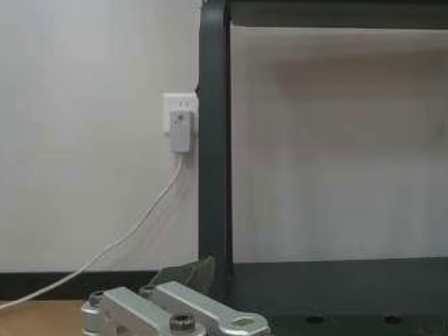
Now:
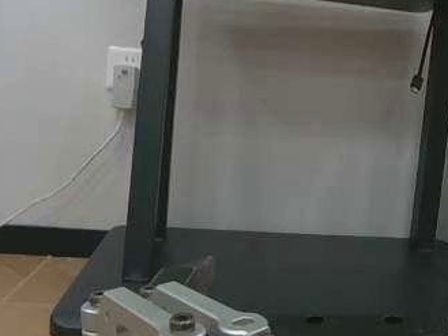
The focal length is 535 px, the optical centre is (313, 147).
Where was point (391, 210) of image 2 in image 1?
out of view
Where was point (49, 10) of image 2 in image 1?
[106, 65]
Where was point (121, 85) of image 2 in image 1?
[178, 129]
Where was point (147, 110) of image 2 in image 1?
[209, 157]
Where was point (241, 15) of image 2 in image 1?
[287, 51]
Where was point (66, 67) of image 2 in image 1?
[125, 117]
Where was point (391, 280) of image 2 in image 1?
out of view
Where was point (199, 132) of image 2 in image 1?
[255, 168]
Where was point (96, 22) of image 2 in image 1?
[149, 72]
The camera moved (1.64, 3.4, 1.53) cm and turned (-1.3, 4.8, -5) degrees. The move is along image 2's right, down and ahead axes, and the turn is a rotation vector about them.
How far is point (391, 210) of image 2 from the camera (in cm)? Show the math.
Match in image 1: out of view, so can't triangulate
Estimated depth ~ 117.4 cm
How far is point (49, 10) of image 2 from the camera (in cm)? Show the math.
Match in image 1: (106, 65)
Lens distortion: small
With the camera's turn undone = (106, 65) rotated by (1.3, -4.8, 5) degrees = (61, 29)
Parallax in y = 29 - 10 = 19 px
Pixels from centre = 29 - 147 = -118 px
Depth = (focal length * move down - pixels from centre * move ahead) / parallax = (535 * 3.4 - (-118) * 1.53) / 19 = (1819 - (-180.54)) / 19 = 1999.54 / 19 = 105.2 cm
